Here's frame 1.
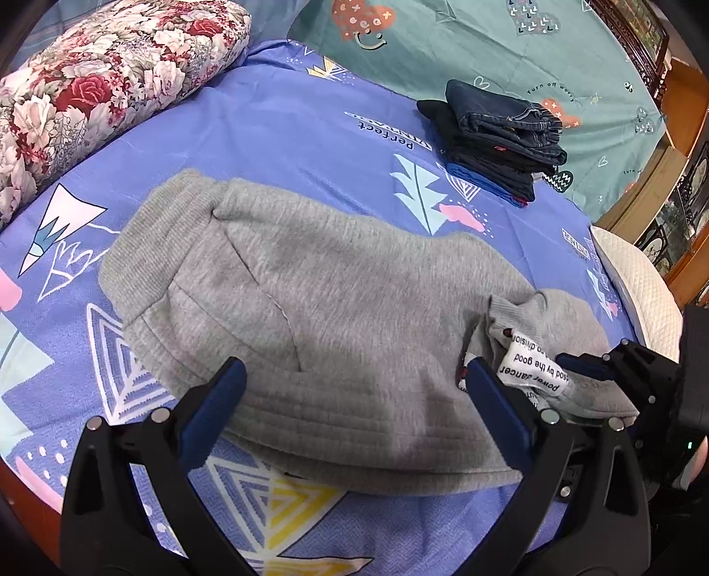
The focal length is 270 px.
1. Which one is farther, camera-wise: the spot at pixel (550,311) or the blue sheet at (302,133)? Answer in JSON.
{"result": "blue sheet at (302,133)"}
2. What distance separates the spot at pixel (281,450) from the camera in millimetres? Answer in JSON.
{"result_mm": 102}
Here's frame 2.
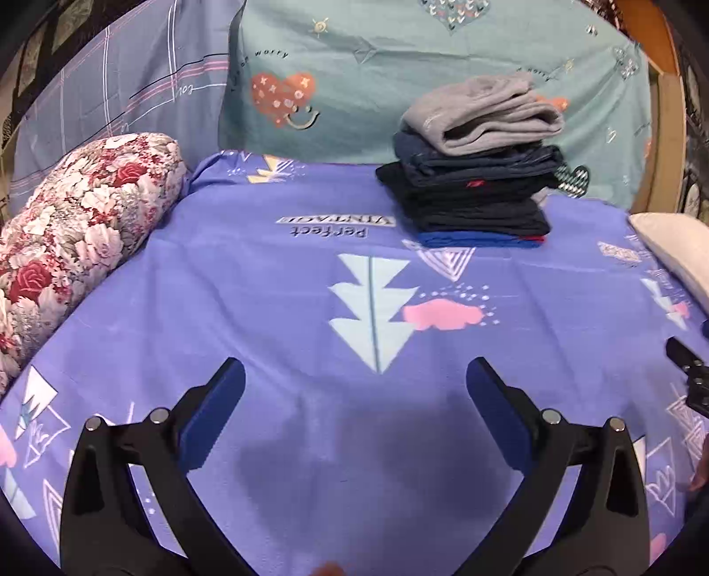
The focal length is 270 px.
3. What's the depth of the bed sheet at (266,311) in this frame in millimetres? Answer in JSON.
{"result_mm": 269}
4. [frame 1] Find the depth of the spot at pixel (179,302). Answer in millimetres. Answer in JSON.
{"result_mm": 115}
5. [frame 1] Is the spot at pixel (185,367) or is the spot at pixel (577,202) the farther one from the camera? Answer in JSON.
{"result": "spot at pixel (577,202)"}
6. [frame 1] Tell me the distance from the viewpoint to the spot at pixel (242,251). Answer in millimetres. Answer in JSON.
{"result_mm": 140}
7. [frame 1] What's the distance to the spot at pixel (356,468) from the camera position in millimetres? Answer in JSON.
{"result_mm": 109}
